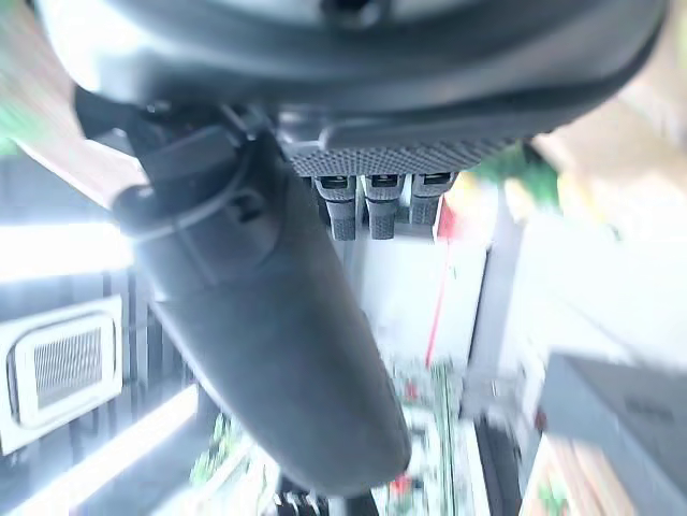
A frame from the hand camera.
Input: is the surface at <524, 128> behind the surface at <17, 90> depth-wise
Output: no
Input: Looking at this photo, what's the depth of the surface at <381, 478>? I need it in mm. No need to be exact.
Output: around 81mm
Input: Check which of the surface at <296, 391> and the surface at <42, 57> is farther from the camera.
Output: the surface at <42, 57>
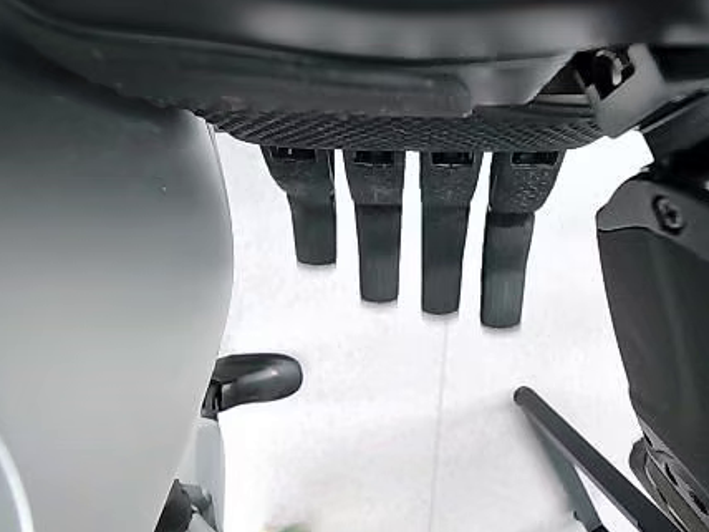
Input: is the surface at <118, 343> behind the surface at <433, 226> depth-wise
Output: no
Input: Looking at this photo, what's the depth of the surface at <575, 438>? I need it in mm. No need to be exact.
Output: around 621mm
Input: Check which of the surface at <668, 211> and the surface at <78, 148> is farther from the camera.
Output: the surface at <78, 148>
